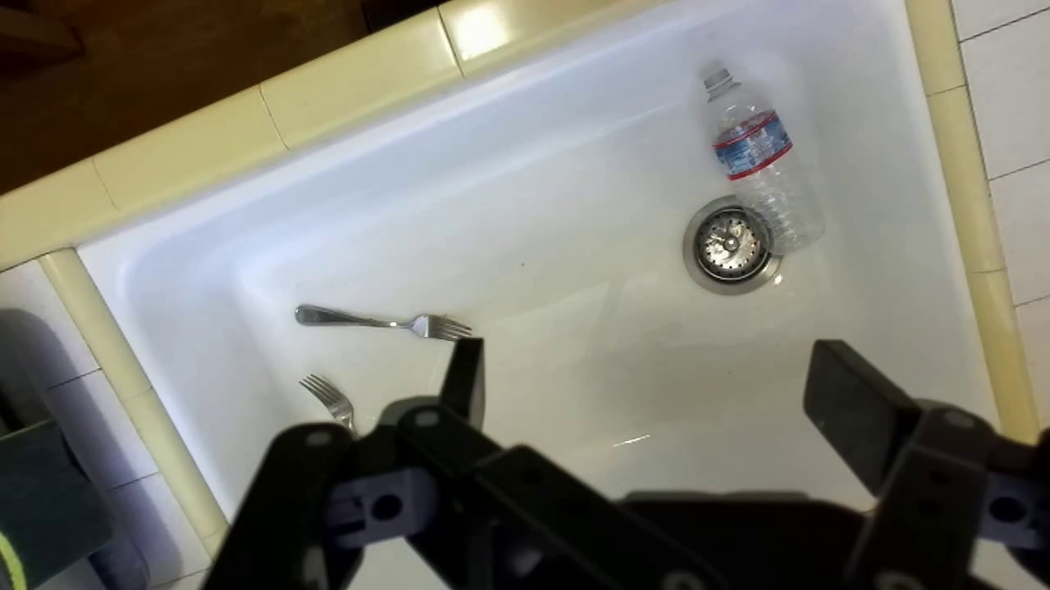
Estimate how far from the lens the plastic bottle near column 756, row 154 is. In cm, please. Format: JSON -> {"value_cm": 59.0}
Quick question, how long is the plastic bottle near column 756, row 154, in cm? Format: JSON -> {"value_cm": 21.1}
